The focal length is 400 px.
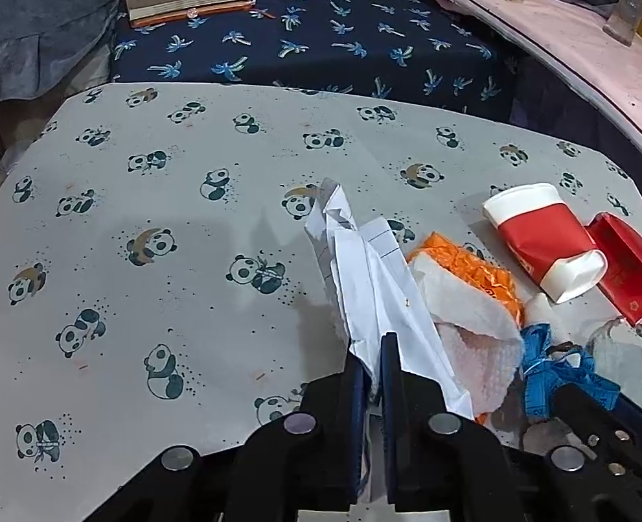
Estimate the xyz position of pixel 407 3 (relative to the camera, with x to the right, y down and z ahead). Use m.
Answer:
(0.168, -0.545, 0.705)

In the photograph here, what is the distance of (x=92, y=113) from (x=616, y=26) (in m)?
1.195

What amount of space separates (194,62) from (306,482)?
513 millimetres

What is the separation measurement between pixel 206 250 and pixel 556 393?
0.224 m

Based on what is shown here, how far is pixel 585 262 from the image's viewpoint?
0.743 feet

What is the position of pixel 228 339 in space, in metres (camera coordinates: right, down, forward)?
(-0.054, 0.045, 0.222)

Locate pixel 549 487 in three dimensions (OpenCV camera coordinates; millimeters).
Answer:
(40, 43, 56)

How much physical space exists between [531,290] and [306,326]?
16.4 cm

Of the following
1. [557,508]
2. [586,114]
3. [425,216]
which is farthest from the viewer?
[586,114]

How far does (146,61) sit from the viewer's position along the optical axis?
17.61 inches

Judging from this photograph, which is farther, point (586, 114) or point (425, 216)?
point (586, 114)

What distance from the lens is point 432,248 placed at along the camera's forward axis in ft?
0.863

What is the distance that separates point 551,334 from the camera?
201 mm

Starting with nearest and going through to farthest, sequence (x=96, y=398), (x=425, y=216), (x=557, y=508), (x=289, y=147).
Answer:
(x=557, y=508) → (x=96, y=398) → (x=425, y=216) → (x=289, y=147)

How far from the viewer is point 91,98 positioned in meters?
0.364

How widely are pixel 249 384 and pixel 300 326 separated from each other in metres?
0.047

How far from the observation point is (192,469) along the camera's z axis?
0.066m

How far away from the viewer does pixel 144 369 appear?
0.206 meters

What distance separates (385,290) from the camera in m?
0.131

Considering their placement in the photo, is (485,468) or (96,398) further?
(96,398)

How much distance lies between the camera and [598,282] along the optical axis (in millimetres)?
266

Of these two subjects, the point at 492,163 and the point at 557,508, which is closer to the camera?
the point at 557,508

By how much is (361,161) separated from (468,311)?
16.4 cm
